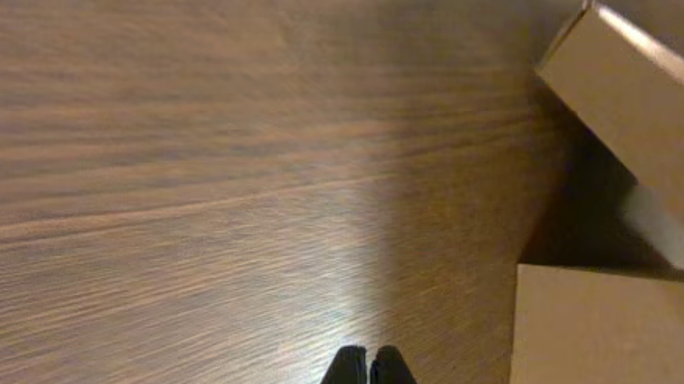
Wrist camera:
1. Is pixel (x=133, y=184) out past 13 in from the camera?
no
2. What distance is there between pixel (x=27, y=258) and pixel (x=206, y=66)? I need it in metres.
~0.073 m
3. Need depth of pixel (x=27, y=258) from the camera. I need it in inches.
~5.3 in
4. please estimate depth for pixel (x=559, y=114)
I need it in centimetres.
~27.0 cm
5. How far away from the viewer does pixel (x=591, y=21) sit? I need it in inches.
~8.2 in
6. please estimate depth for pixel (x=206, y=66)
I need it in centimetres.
~16.2 cm
